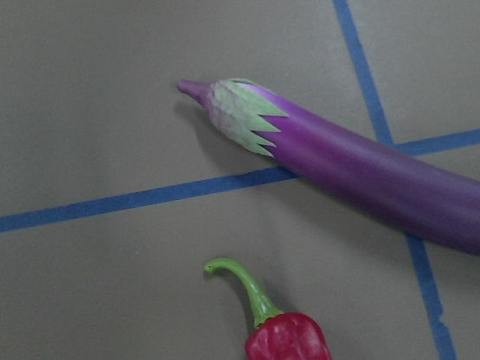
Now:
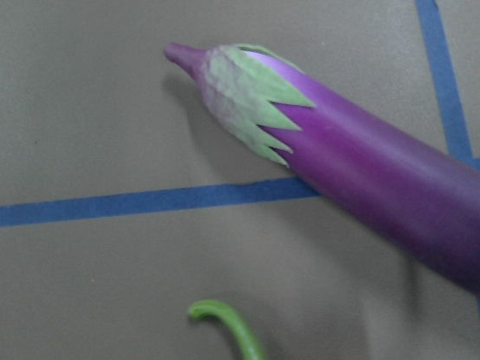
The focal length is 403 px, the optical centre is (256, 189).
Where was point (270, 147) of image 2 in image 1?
[260, 145]
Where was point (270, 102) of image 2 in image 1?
[258, 115]
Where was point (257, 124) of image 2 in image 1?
[251, 130]
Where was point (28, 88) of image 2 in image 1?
[71, 118]
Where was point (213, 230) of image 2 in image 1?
[222, 208]
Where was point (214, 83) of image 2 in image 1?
[218, 105]
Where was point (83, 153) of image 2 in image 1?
[119, 162]
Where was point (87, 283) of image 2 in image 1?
[133, 255]
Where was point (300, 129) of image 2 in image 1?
[280, 131]
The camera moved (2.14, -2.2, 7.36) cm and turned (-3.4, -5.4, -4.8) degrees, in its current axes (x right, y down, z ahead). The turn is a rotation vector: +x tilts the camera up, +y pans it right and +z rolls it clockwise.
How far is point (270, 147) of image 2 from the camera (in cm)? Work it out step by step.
In image 1: (260, 145)
Lens distortion: small
Without the rotation = (260, 145) rotated by (3.4, 5.4, 4.8) degrees = (303, 122)
Parallax in x = 303 - 270 = 33 px
Pixels from centre = 303 - 256 = 47 px
Depth = (focal length * move right - pixels from centre * move ahead) / parallax = (403 * 2.14 - 47 * 7.36) / 33 = (862.42 - 345.92) / 33 = 516.5 / 33 = 15.7 cm
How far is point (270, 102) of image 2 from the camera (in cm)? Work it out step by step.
In image 1: (258, 115)
Lens distortion: small
Without the rotation = (258, 115) rotated by (3.4, 5.4, 4.8) degrees = (304, 92)
Parallax in x = 304 - 270 = 34 px
Pixels from centre = 304 - 256 = 48 px
Depth = (focal length * move right - pixels from centre * move ahead) / parallax = (403 * 2.14 - 48 * 7.36) / 34 = (862.42 - 353.28) / 34 = 509.14 / 34 = 15.0 cm
